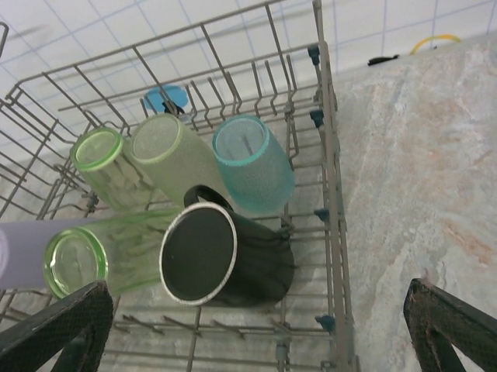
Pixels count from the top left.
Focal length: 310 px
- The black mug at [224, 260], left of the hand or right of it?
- left
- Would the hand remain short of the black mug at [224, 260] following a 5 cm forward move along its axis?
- Yes
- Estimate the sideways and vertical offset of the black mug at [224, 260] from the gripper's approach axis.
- Left 2.3 cm / down 7.1 cm
